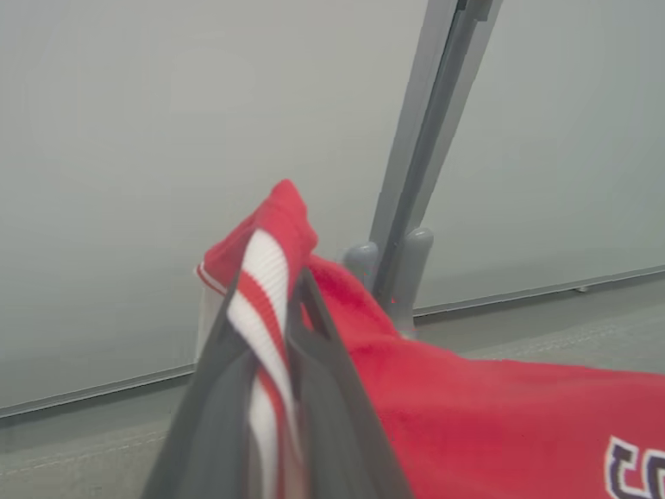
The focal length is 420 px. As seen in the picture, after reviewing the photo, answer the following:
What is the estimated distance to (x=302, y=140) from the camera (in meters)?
0.369

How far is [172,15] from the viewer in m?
0.260

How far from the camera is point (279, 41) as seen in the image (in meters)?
0.302

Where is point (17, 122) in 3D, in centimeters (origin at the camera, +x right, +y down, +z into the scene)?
(-21.1, -8.6, 25.7)

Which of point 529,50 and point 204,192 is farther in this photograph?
point 529,50

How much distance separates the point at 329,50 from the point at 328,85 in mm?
28

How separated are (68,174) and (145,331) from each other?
0.207 metres

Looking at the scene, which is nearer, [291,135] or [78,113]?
[78,113]

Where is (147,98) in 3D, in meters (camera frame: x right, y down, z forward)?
(-0.132, -0.108, 0.287)

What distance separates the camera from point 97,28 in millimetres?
244

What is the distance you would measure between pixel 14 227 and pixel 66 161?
0.074 m

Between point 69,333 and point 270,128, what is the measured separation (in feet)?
0.938

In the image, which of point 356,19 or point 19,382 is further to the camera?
point 19,382

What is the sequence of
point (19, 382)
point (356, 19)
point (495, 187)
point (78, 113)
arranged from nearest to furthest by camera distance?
point (78, 113) → point (356, 19) → point (19, 382) → point (495, 187)

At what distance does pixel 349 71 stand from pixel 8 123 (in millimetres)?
257

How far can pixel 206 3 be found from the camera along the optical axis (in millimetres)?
264

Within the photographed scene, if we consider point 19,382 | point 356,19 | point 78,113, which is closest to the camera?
point 78,113

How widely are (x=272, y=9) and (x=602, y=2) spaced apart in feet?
1.044

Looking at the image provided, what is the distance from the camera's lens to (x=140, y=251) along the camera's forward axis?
36.9 centimetres

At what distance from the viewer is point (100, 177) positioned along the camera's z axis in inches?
12.13

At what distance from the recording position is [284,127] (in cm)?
35.2

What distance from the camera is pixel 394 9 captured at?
0.334m

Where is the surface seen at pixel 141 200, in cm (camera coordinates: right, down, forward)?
(-16.0, -4.1, 33.7)
